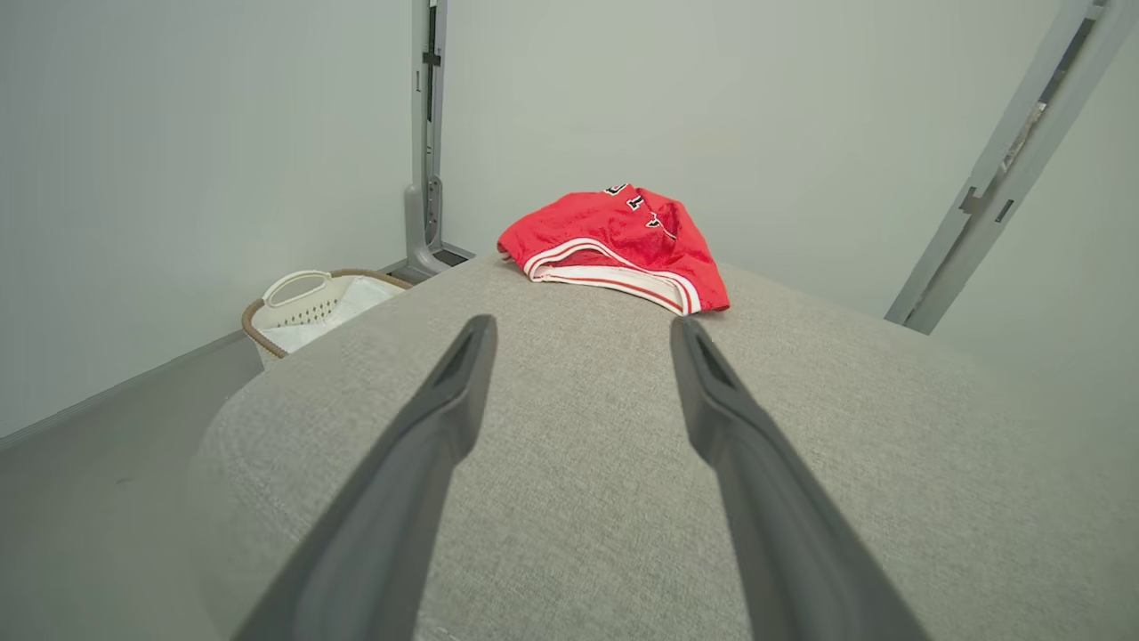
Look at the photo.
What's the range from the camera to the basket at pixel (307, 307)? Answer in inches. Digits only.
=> 28.6
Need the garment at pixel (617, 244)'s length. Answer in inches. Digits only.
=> 8.3
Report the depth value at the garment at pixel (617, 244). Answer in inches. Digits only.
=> 17.8
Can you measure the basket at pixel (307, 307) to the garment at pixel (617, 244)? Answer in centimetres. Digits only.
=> 57.0
